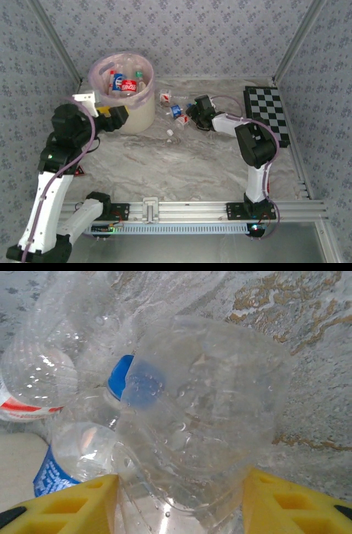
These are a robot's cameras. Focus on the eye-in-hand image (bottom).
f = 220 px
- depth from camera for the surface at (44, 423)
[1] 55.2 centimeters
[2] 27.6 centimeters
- [2]
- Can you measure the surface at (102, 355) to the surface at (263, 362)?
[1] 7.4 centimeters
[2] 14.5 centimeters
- [2]
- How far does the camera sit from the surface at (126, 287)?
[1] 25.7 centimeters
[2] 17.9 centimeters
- [2]
